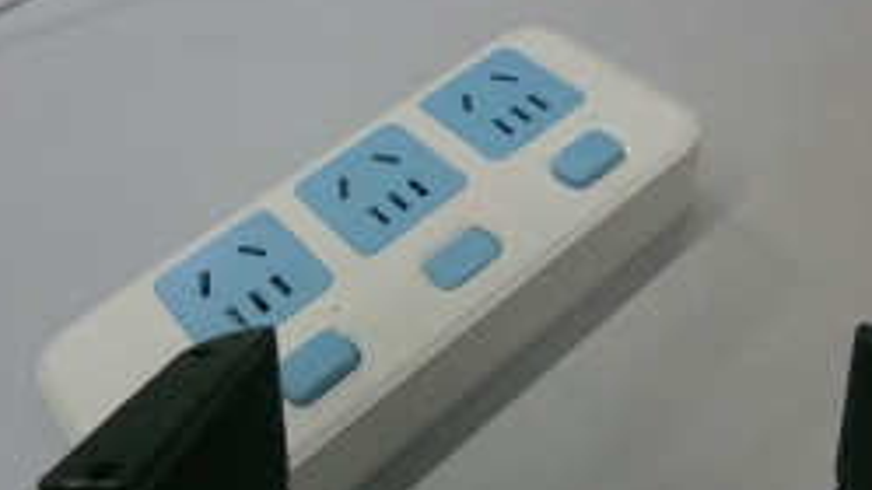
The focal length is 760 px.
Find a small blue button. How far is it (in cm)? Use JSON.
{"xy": [320, 362], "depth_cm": 16.8}
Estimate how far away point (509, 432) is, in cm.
18.8
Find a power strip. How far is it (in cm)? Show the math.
Location: (414, 253)
Opposite edges: (299, 174), (472, 386)
Apparent size = √((472 − 299)² + (386 − 174)²) = 274 px
Actual size ≈ 7.2 cm
Depth = focal length × actual size ÷ apparent size = 760 × 7.2 ÷ 274 = 20.0 cm
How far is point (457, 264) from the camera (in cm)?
18.0
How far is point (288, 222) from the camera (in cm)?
19.2
